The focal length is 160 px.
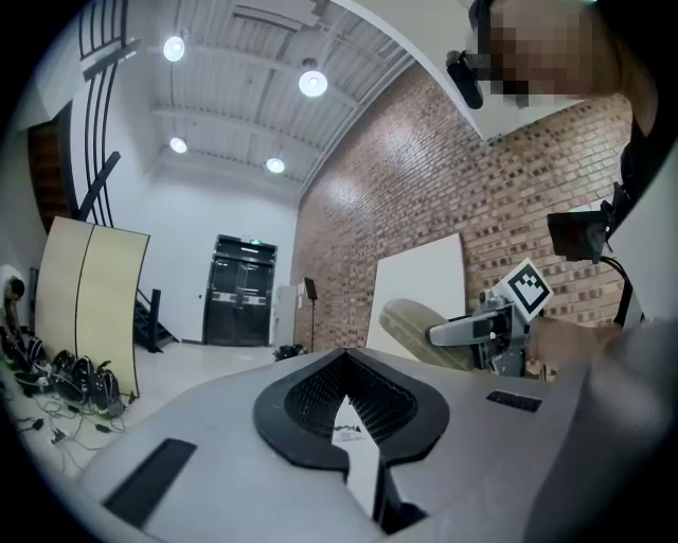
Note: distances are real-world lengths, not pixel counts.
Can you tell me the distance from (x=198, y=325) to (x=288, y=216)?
4.494m

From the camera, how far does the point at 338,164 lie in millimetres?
3375

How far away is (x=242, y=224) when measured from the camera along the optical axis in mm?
4530

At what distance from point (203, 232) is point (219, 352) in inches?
133.66

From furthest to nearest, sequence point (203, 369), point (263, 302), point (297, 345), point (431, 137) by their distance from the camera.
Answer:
1. point (263, 302)
2. point (297, 345)
3. point (203, 369)
4. point (431, 137)

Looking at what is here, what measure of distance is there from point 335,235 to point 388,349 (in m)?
2.190

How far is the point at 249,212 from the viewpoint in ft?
15.432

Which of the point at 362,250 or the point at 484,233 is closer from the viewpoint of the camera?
the point at 484,233

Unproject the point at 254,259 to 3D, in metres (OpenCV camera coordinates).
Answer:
(-2.728, -0.371, 4.678)

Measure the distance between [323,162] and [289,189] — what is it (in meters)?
1.938

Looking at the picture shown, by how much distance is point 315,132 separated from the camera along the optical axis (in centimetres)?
378.3

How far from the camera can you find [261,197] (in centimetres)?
497.2

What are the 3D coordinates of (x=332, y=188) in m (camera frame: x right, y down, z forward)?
(-0.214, -1.910, 3.442)

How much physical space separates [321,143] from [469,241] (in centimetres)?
514.4

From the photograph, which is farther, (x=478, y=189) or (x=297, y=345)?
(x=297, y=345)

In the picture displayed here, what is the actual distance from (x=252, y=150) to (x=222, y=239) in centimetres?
309.6

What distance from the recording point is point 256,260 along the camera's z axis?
15.456 feet

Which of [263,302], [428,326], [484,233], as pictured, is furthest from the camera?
[263,302]

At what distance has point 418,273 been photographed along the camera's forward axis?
1324 millimetres

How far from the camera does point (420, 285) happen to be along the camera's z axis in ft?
4.177

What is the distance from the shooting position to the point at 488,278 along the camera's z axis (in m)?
0.892

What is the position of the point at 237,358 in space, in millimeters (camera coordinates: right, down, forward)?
(-2358, 2007, 3006)

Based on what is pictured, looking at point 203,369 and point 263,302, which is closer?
point 203,369
